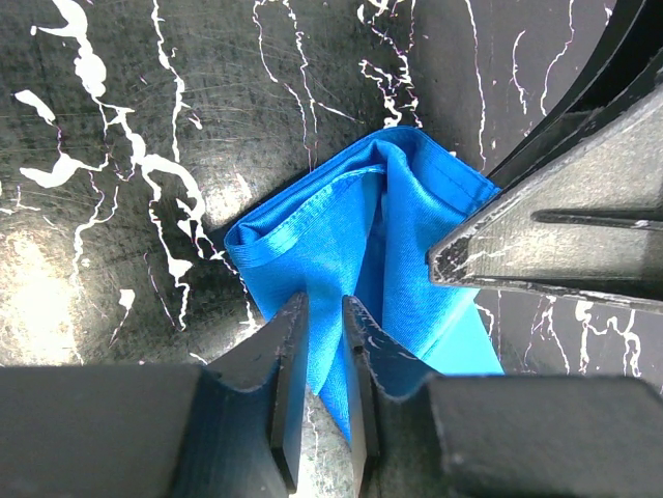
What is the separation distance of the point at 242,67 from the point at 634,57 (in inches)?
5.07

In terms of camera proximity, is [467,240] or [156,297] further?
[156,297]

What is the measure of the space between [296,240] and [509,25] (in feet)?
0.502

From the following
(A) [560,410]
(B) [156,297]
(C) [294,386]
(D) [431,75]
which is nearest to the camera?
(A) [560,410]

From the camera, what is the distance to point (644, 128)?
10.2 centimetres

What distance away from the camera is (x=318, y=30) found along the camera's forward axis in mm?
157

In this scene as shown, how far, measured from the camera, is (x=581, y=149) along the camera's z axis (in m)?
0.105

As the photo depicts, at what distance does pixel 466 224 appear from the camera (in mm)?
121

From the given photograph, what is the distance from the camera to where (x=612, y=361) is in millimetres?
287

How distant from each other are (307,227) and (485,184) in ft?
0.213

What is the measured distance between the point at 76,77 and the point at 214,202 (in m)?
0.058

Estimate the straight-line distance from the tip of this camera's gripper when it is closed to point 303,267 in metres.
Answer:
0.018

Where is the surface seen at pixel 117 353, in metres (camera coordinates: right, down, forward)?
(-0.079, 0.037, 0.147)

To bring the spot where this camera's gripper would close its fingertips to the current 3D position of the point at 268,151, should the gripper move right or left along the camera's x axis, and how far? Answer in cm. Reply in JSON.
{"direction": "left", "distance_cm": 2.3}

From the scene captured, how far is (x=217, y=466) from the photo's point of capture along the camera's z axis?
42 millimetres

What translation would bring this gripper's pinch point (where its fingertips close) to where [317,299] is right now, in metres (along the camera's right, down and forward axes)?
(-0.004, -0.001, 0.012)

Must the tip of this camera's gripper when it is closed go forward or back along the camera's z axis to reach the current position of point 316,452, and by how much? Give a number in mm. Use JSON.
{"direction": "forward", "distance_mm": 43}

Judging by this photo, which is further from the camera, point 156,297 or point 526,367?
point 526,367

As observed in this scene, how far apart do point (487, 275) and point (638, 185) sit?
46mm

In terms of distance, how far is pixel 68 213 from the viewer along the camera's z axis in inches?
5.25

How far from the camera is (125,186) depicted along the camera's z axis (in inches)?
5.48

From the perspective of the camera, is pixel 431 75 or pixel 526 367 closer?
pixel 431 75

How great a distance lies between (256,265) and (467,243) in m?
0.074

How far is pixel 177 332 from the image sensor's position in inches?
6.11

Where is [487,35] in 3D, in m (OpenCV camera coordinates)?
(0.074, -0.104, 0.192)

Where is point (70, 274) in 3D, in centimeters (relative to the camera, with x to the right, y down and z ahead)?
(-9.0, 0.7, 13.7)

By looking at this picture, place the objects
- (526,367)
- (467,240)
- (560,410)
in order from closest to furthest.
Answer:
(560,410) < (467,240) < (526,367)
